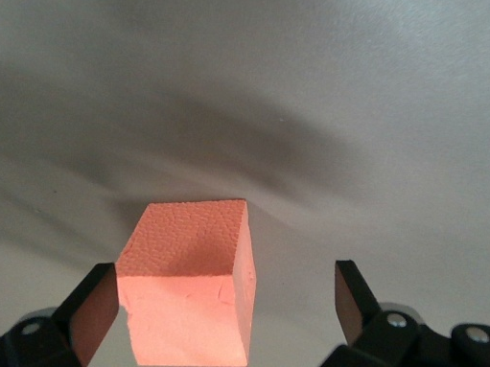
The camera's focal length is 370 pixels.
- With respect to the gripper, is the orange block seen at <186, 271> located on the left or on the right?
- Left
